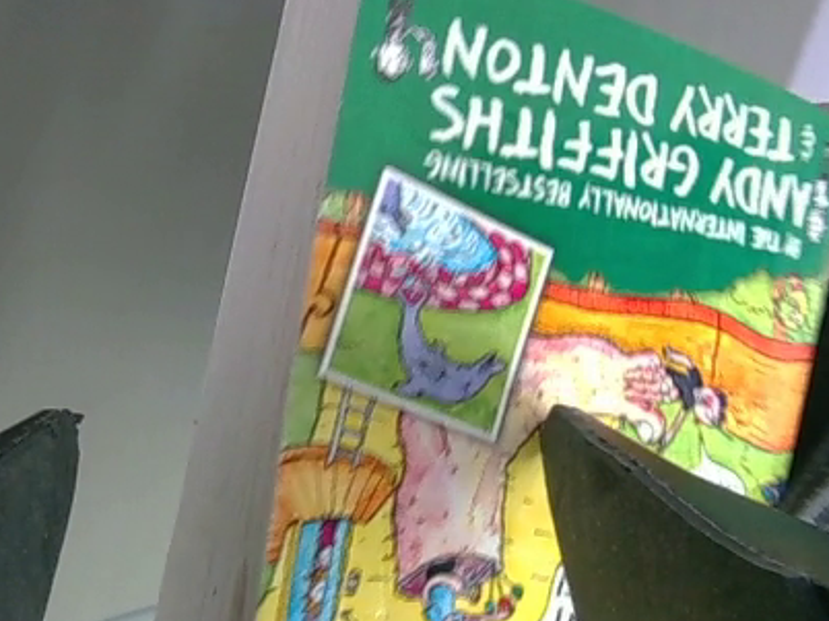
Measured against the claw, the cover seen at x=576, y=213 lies right.
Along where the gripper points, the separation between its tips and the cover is 2.6 centimetres.
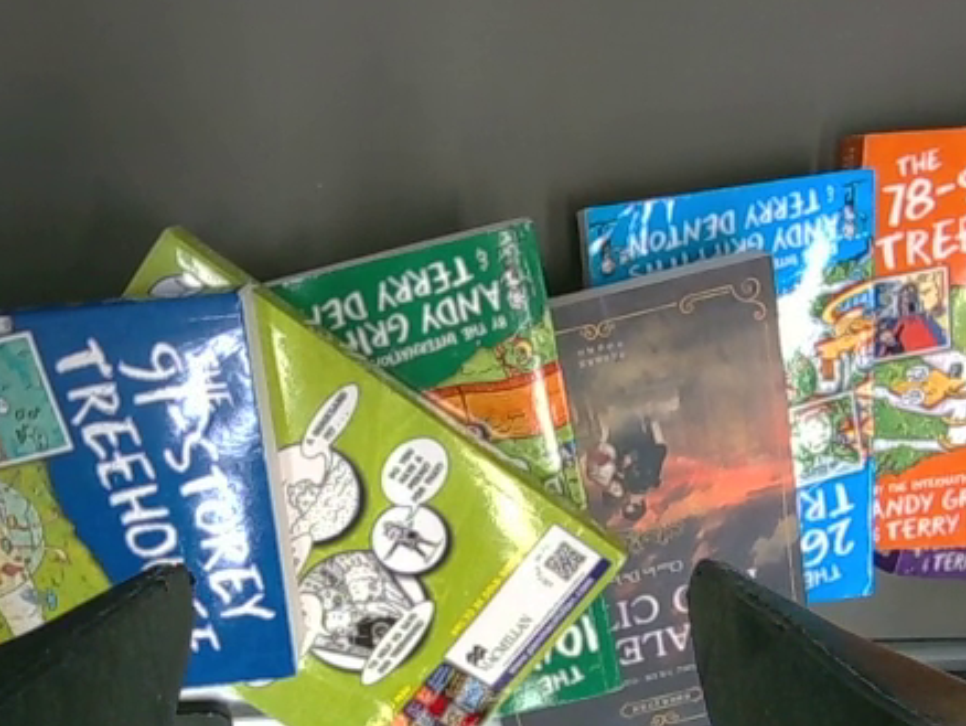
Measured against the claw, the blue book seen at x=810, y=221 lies right.
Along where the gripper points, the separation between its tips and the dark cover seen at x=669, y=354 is 17.1 centimetres.
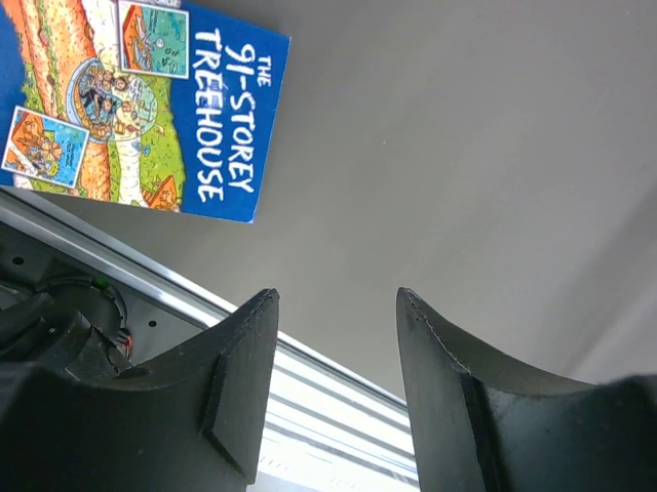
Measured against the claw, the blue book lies left.
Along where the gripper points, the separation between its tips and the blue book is 14.6 centimetres.
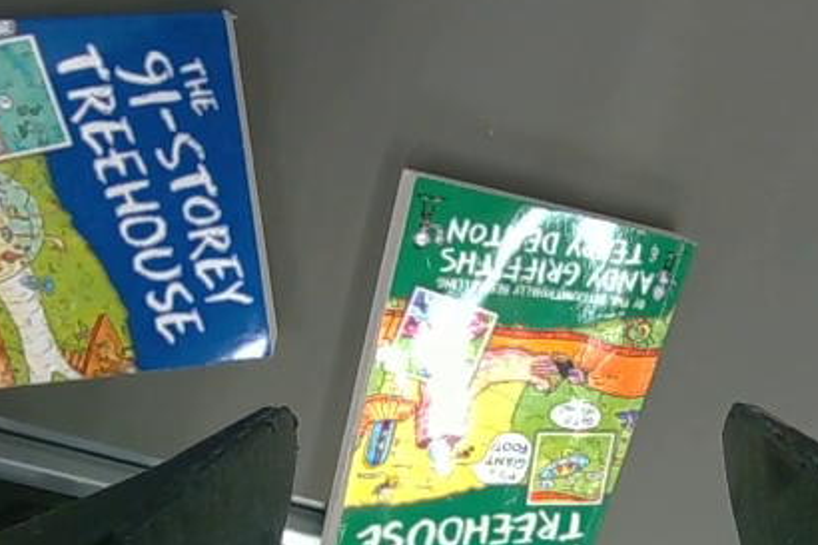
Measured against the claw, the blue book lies left.
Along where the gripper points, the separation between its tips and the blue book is 12.7 centimetres.
